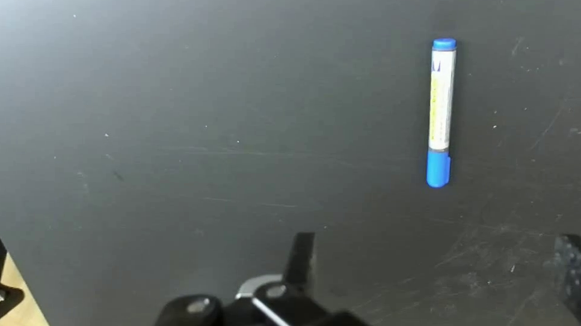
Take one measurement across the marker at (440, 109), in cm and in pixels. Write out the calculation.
Actual size ≈ 13.0 cm
Opposite edges: (436, 187), (444, 38)
Size in pixels = √((444 − 436)² + (187 − 38)²) = 149 px
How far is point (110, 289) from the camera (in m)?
0.57
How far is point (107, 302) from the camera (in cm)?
58.1
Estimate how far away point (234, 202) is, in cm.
46.6
